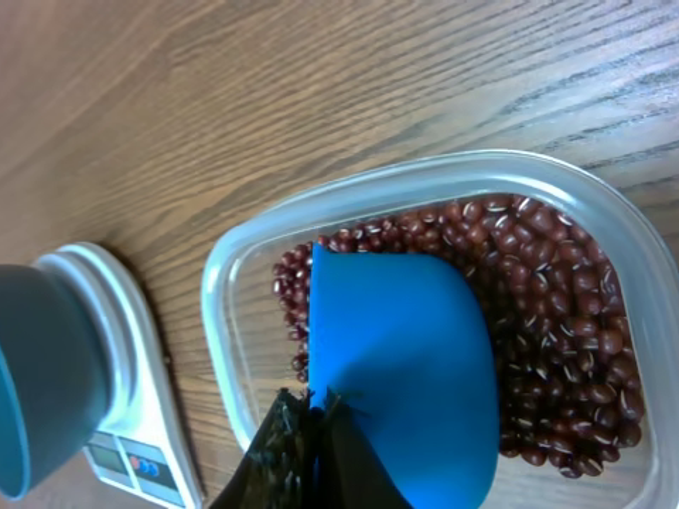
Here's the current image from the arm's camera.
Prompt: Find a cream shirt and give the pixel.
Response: no cream shirt visible

